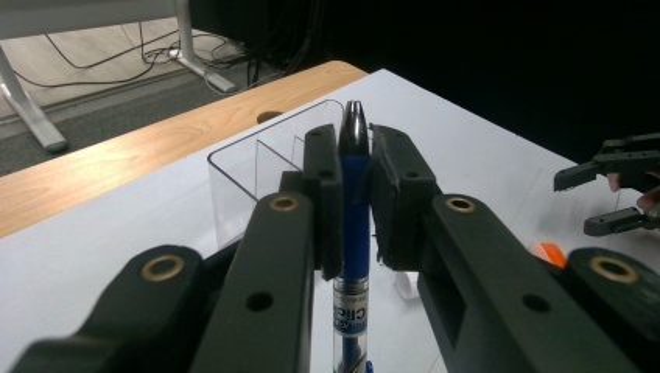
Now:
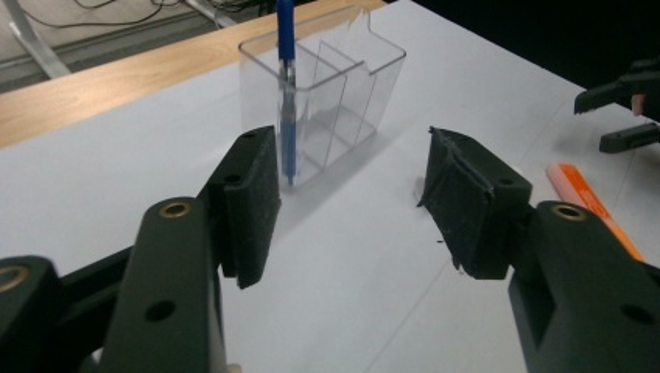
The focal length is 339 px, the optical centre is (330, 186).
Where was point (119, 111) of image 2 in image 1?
[90, 205]
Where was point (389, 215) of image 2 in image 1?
[370, 312]
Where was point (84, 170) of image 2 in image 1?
[46, 277]
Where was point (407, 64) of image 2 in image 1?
hidden
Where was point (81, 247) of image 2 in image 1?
out of view
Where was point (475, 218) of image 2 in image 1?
on the gripper
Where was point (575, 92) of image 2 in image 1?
[551, 159]
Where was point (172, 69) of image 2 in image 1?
[150, 151]
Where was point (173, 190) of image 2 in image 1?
hidden
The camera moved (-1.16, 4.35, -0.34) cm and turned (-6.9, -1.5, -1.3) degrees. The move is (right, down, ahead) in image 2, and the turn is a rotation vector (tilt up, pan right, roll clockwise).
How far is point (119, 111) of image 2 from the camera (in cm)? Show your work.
In image 1: (90, 205)
Lens distortion: small
Corrected for the turn = (90, 205) rotated by (6.9, 1.5, 1.3) degrees = (103, 159)
Parallax in y = 159 − 111 = 48 px
Pixels from centre = 159 − 186 = -27 px
Depth = (focal length × move down − pixels from centre × move ahead) ÷ parallax = (339 × 4.35 − (-27) × (-0.34)) ÷ 48 = (1474.65 − 9.18) ÷ 48 = 1465.47 ÷ 48 = 30.5 cm
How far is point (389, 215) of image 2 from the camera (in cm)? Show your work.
In image 1: (370, 312)
Lens distortion: small
Corrected for the turn = (370, 312) rotated by (6.9, 1.5, 1.3) degrees = (375, 269)
Parallax in y = 269 − 215 = 54 px
Pixels from centre = 269 − 186 = 83 px
Depth = (focal length × move down − pixels from centre × move ahead) ÷ parallax = (339 × 4.35 − 83 × (-0.34)) ÷ 54 = (1474.65 − (-28.22)) ÷ 54 = 1502.87 ÷ 54 = 27.8 cm
